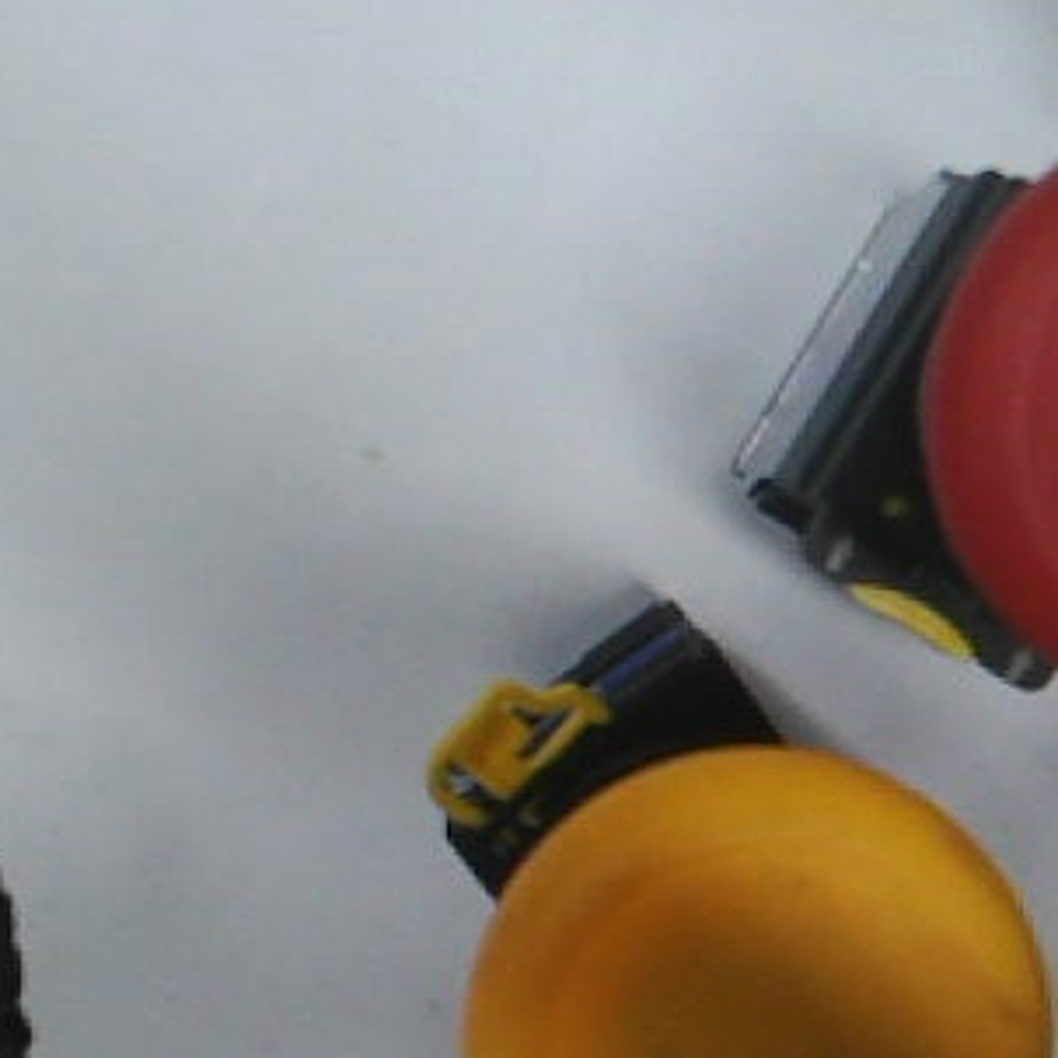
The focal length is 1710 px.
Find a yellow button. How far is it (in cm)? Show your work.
Location: (755, 1010)
Edge pixels: (466, 1040), (1049, 1040)
Apparent size = 1049 - 466 = 583 px
Physical size ~ 3.8 cm
Depth = focal length * physical size / apparent size = 1710 * 3.8 / 583 = 11.1 cm
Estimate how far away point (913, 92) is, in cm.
17.9
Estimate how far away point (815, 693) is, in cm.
18.4
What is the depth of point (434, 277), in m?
0.177
